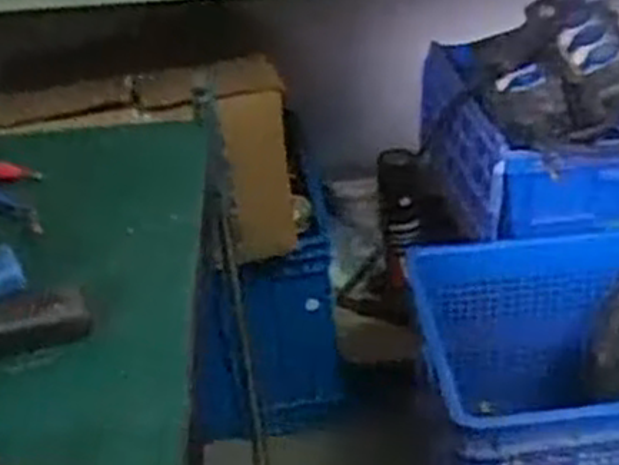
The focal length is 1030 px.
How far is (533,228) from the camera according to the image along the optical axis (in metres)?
1.571

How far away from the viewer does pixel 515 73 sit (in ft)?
5.650

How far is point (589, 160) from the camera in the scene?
1591 millimetres

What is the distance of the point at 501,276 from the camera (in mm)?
1513

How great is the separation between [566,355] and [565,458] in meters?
0.306

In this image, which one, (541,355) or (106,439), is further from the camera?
(541,355)

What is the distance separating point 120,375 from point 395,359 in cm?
127.4

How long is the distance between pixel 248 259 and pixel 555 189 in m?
0.479

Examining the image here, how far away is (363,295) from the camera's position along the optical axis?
6.232 feet

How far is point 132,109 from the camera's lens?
55.62 inches

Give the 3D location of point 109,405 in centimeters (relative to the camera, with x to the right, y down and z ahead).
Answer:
(-8.7, 7.6, 45.9)

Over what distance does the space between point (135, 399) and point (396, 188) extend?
1359 mm

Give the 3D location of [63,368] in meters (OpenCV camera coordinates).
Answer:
(-0.112, 0.063, 0.482)

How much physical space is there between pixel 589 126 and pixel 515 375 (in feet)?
1.384

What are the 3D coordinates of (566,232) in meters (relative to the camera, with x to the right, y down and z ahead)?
(0.392, 0.000, 1.552)

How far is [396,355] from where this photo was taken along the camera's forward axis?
5.690 feet

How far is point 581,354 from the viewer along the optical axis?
147.9 cm

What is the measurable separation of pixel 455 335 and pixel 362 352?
28.2 centimetres

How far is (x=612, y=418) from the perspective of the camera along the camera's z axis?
115.4 cm
